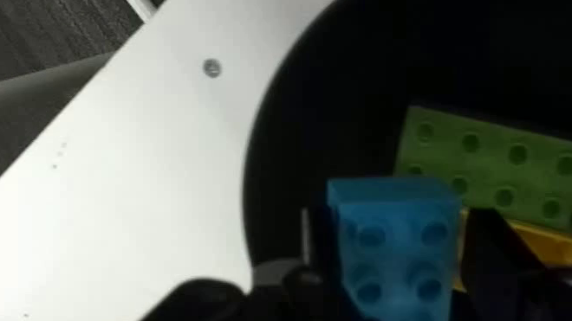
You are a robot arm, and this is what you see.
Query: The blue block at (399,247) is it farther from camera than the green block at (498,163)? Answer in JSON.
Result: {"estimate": false}
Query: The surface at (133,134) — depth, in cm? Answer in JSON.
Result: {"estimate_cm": 29.3}
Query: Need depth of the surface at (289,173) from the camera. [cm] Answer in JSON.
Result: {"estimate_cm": 21.6}
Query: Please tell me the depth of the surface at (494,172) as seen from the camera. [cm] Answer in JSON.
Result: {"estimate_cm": 22.5}
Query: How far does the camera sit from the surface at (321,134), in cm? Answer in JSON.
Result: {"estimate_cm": 22.5}
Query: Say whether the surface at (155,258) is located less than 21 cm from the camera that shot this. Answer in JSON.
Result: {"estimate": false}
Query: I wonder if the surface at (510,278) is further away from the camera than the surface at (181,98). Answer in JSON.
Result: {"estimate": false}
